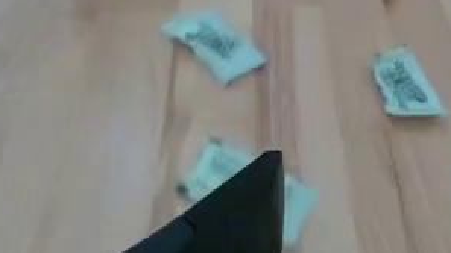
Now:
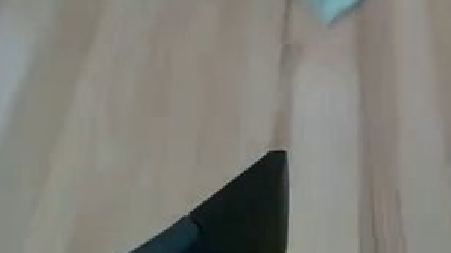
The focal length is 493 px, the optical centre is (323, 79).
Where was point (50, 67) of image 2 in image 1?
out of view
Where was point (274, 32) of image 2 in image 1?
[155, 89]
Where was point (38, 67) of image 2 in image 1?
out of view
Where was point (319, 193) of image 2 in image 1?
out of view
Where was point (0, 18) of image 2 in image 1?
out of view
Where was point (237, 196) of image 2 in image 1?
on the gripper
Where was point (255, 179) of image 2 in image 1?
on the gripper
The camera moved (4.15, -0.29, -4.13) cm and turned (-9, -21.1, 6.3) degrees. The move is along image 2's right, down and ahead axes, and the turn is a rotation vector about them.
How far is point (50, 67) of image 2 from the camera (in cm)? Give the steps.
Same point in image 1: out of view, so can't triangulate
Depth ≈ 34.1 cm
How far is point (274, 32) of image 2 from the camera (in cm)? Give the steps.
Same point in image 1: (155, 89)
Lens distortion: small
Corrected for the turn = (155, 89) rotated by (9, 21.1, -6.3) degrees = (340, 20)
Shift in x = 340 - 274 = 66 px
Pixels from centre = 340 - 323 = 17 px
Depth = (focal length · move right - pixels from centre · move ahead) / shift = (493 · 4.15 - 17 · (-4.13)) / 66 = (2045.95 - (-70.21)) / 66 = 2116.16 / 66 = 32.1 cm
